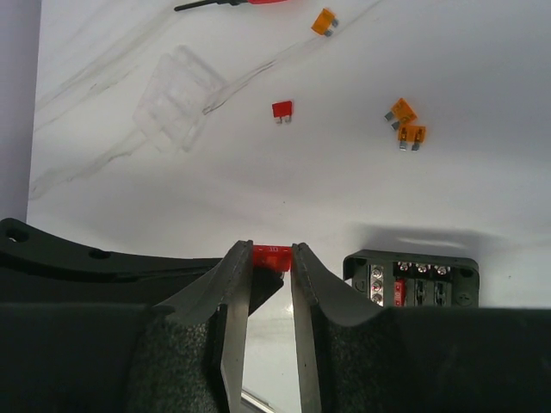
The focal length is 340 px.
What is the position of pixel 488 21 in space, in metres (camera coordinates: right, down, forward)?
(0.142, -0.126, 0.225)

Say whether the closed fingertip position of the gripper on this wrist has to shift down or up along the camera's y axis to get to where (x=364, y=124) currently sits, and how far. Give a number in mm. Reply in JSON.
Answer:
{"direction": "up", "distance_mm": 86}

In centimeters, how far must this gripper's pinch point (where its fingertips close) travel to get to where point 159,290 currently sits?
4.7

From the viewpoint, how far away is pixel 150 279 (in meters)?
0.15

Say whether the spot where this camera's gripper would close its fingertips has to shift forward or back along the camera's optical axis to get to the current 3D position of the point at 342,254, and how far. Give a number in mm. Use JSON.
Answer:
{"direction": "forward", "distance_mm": 138}

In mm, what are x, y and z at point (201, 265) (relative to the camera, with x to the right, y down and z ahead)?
(-35, 26, 154)

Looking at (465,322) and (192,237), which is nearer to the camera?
(465,322)

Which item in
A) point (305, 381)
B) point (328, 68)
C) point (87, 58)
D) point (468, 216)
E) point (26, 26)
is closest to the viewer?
point (305, 381)

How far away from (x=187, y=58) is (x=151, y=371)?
0.38 m

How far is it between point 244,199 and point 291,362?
0.533ft

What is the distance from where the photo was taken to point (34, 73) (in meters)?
0.57

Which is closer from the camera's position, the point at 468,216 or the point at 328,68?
the point at 468,216

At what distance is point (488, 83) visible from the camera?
22.7 centimetres

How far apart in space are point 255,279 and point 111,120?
391 millimetres

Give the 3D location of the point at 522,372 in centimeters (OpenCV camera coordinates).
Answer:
(2.2, 1.5, 3.0)

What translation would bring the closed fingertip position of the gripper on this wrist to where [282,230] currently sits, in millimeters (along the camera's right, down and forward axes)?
(10, 2, 166)

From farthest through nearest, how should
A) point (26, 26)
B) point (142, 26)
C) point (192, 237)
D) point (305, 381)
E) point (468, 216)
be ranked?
point (26, 26) > point (142, 26) > point (192, 237) > point (468, 216) > point (305, 381)

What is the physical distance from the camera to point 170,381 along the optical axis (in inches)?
1.84

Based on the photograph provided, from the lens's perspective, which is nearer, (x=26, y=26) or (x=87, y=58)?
(x=87, y=58)

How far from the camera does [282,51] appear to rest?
1.004 ft

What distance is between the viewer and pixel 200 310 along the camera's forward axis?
7.4cm

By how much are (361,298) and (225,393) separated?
1.50 inches

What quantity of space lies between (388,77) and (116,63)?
35.2cm

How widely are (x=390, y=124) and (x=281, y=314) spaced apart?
195 mm

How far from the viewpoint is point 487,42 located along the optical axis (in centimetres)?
22.6

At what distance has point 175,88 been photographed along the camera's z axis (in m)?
0.38

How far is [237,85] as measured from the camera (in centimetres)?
33.4
